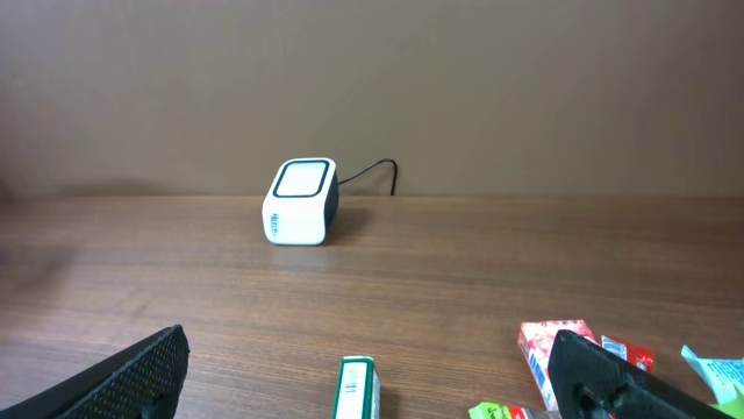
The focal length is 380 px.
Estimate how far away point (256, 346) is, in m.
0.36
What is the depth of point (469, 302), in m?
0.39
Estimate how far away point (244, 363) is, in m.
0.34
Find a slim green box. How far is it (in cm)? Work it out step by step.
Location: (357, 389)
Endpoints: (337, 386), (379, 388)
Apparent size = sqrt((379 - 337)**2 + (388 - 386)**2) = 42 px
Physical size ~ 3.0 cm
Depth = focal length * physical size / apparent size = 380 * 3.0 / 42 = 27.1 cm
